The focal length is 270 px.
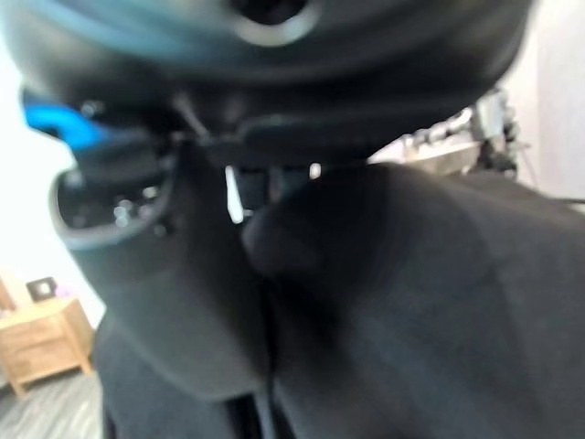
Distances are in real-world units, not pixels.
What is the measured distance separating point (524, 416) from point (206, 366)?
0.270 feet

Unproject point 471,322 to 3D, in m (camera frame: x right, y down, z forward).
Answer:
(0.049, 0.026, 0.075)

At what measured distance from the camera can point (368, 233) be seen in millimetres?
95

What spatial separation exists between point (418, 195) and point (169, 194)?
0.08 meters

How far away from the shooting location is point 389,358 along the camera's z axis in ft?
0.26

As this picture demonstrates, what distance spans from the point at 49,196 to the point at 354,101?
0.246 ft

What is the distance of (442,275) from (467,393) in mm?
31

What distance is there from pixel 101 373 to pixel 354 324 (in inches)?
3.98

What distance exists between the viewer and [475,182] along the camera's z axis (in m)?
0.11

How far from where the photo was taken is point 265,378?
8.8 centimetres

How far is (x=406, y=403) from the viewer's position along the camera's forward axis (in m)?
0.08

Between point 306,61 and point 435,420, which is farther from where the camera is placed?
point 435,420

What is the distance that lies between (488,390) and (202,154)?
9.3cm

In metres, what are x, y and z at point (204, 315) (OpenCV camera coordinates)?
(-0.023, 0.023, 0.074)

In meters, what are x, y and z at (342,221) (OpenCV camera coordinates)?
(0.018, -0.002, 0.100)

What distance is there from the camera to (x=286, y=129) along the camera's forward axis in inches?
2.67

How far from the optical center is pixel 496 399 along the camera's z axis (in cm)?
6.7

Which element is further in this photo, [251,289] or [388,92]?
[251,289]

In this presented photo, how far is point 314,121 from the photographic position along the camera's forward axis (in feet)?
0.22

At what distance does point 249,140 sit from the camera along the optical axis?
71mm
